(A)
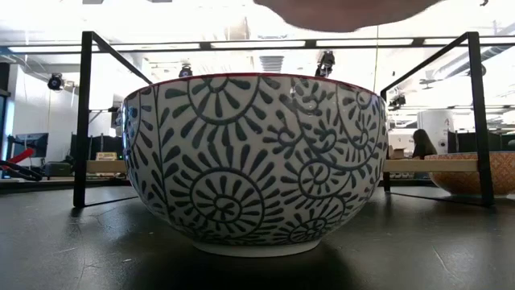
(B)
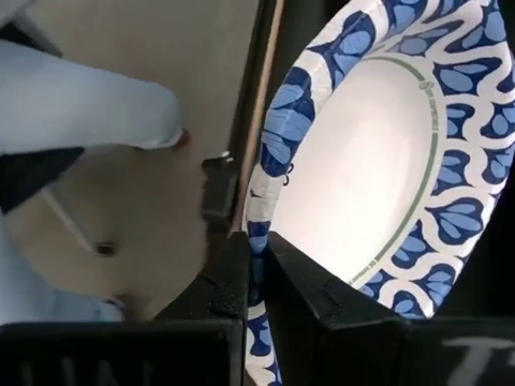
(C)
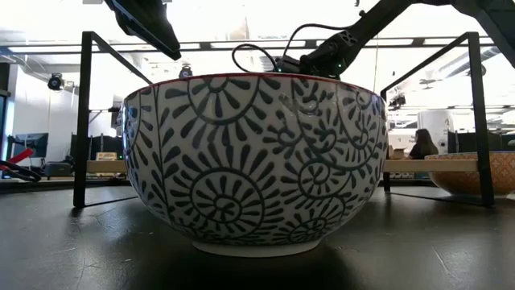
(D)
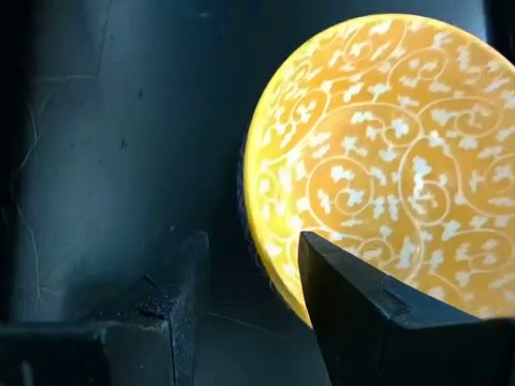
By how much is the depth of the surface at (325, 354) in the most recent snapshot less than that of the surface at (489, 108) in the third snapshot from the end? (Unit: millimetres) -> 72
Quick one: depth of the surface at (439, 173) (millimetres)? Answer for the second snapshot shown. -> 177
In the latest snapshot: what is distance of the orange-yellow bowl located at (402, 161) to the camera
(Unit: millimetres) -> 174
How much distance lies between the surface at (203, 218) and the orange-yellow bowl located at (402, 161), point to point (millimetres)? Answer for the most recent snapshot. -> 100
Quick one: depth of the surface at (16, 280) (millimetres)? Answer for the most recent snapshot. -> 129
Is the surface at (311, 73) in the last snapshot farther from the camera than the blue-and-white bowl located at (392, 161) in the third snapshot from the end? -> No.
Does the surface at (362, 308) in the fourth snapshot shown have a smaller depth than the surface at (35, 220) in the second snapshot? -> Yes.
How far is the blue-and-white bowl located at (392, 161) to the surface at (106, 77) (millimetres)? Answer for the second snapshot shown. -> 640
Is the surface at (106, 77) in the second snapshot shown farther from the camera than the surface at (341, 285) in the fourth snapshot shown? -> Yes.
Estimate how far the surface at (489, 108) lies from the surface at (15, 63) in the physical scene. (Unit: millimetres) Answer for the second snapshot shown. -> 697
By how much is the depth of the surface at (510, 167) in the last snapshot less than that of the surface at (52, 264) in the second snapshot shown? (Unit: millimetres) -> 959
